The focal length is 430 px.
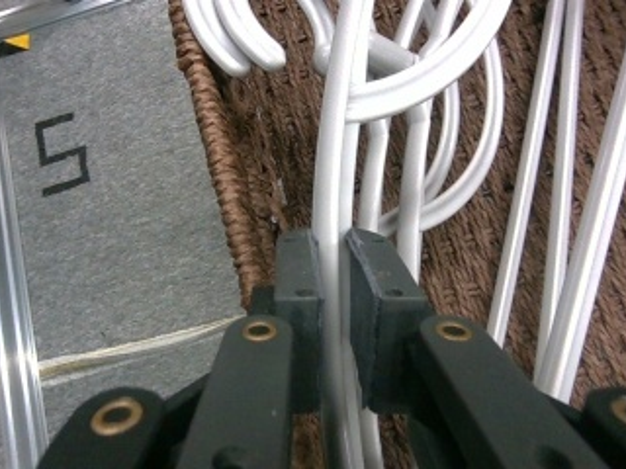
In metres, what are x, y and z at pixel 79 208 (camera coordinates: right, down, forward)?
(-0.559, -0.063, 0.988)

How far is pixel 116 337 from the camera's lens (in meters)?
0.911

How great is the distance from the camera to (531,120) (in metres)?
0.232

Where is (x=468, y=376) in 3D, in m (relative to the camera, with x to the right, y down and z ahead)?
(0.022, 0.020, 0.062)

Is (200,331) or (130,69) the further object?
(130,69)

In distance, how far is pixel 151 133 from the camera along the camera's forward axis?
1028 mm

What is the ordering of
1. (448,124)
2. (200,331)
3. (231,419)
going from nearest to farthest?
(231,419) < (448,124) < (200,331)

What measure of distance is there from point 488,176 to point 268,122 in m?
0.127

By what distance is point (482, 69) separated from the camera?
24.5 centimetres

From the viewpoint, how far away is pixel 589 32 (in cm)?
24.6

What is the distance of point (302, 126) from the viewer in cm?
24.7

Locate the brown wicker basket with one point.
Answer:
(218,147)

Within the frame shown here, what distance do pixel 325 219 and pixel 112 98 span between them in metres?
1.142

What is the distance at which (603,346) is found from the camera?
20.8 cm

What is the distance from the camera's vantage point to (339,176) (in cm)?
9.8

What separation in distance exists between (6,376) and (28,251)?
0.925 ft

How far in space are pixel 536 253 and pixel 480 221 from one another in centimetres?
3.2

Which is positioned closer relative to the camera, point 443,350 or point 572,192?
point 443,350
